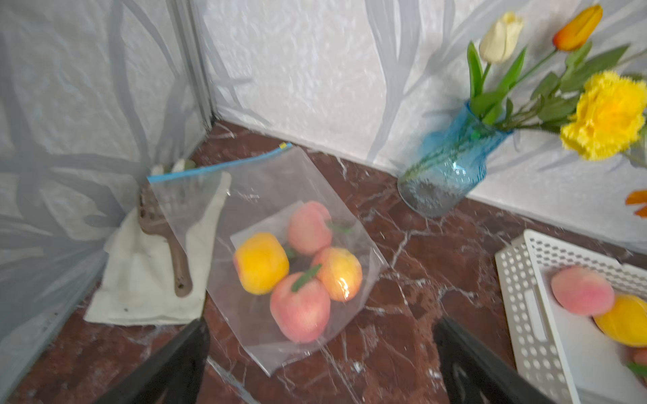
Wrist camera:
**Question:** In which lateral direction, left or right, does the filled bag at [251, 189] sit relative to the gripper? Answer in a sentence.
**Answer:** Pretty sure it's left.

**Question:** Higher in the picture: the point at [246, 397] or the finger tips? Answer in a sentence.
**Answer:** The finger tips are higher in the picture.

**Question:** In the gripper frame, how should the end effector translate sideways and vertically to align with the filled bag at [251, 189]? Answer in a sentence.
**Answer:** The gripper should go 132 millimetres left and 86 millimetres down.

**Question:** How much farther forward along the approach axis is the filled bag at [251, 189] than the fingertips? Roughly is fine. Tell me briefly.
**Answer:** 327 millimetres more.

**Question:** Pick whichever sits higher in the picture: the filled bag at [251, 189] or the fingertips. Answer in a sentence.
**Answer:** In the picture, the filled bag at [251, 189] appears higher than the fingertips.

